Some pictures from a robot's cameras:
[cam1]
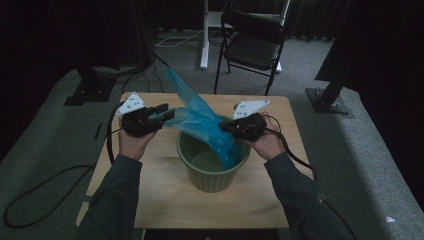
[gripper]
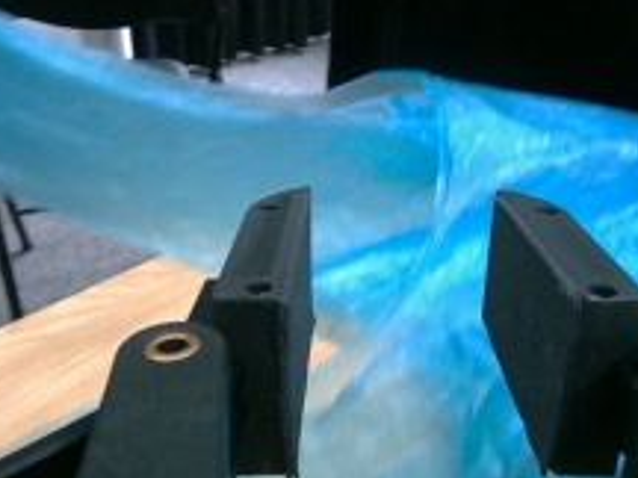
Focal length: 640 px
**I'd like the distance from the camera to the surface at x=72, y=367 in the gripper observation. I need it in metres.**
I'd estimate 0.440 m.

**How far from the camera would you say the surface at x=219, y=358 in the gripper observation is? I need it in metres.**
Roughly 0.069 m.

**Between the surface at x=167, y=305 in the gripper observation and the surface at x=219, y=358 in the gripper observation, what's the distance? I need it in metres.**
It comes to 0.441 m.

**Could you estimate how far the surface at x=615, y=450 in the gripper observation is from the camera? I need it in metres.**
0.079 m from the camera.

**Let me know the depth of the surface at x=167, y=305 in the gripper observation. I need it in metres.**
Roughly 0.495 m.

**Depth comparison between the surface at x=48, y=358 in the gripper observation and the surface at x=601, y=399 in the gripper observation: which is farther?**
My answer is the surface at x=48, y=358 in the gripper observation.

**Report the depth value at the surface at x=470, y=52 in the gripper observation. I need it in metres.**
I'd estimate 1.531 m.

